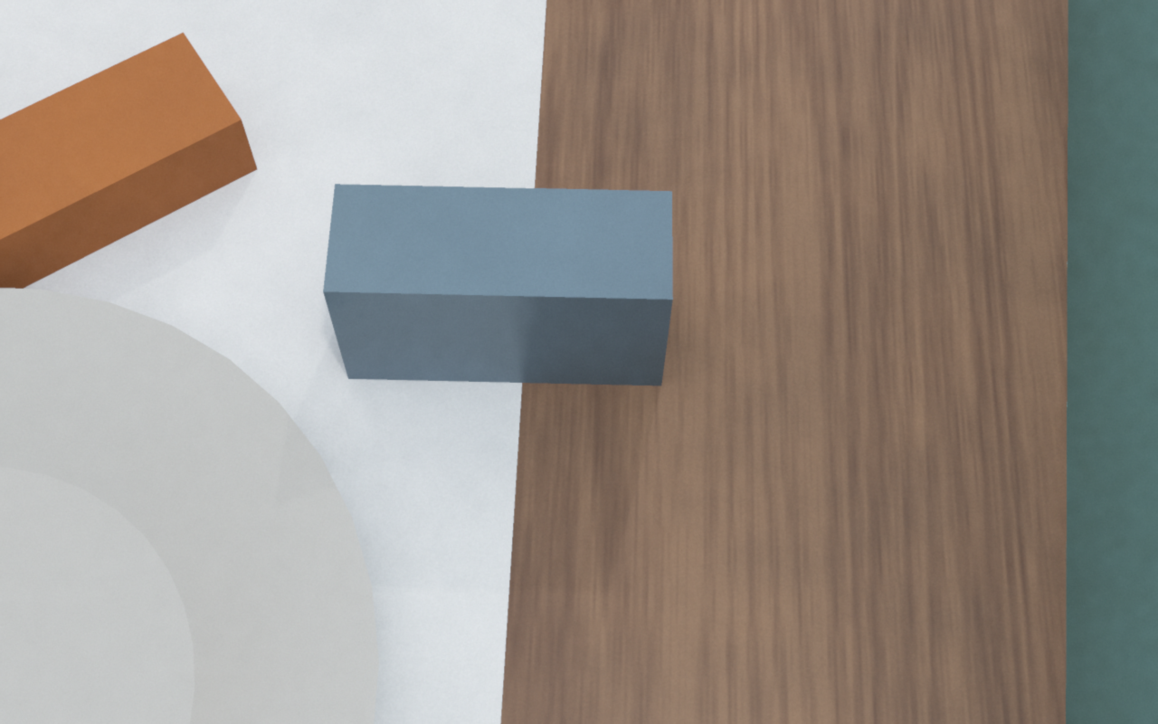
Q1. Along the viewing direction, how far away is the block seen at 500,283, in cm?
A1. around 38.3 centimeters

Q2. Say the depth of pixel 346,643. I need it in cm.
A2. around 37.7 centimeters

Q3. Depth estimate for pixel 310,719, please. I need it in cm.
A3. around 37.0 centimeters

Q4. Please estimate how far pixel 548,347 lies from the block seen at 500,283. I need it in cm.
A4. around 3.0 centimeters

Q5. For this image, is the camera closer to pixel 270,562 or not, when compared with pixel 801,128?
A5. yes

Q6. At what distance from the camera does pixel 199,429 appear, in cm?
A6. around 40.5 centimeters

